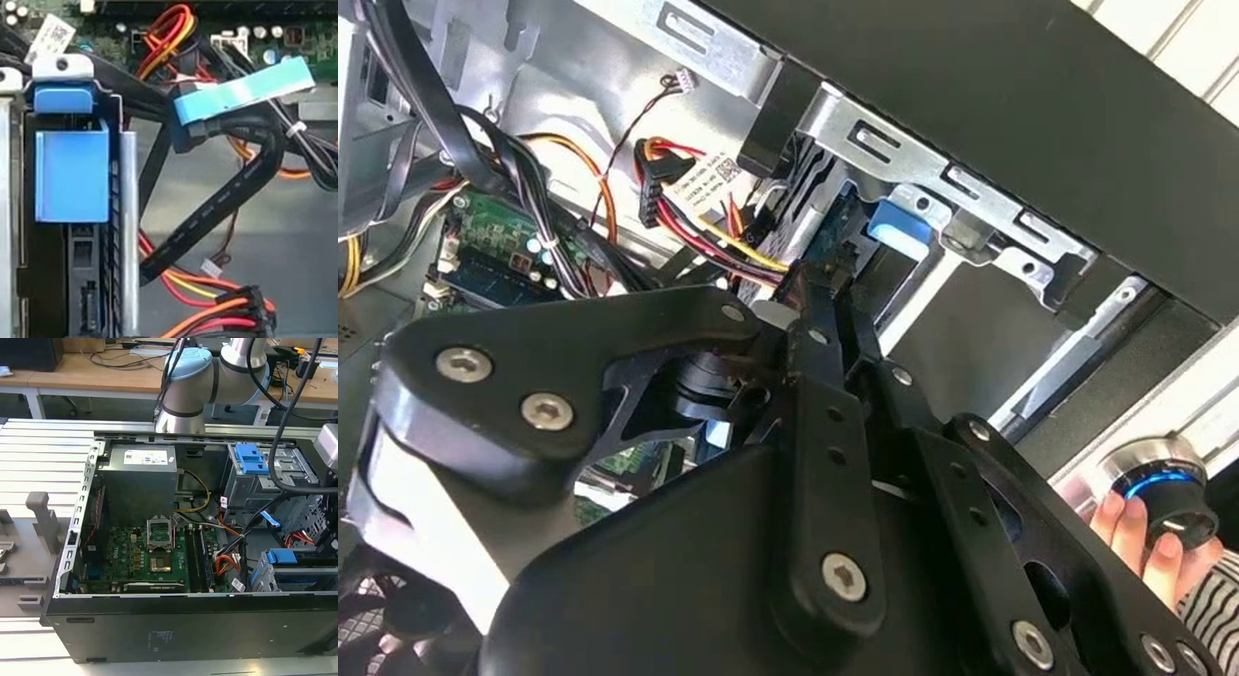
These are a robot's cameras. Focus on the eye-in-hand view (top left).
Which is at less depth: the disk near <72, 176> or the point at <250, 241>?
The disk near <72, 176>.
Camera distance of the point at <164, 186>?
Roughly 12.9 inches.
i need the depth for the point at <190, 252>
Roughly 12.9 inches.
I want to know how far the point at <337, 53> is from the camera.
Roughly 12.9 inches.
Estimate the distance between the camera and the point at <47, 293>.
Roughly 6.6 inches.
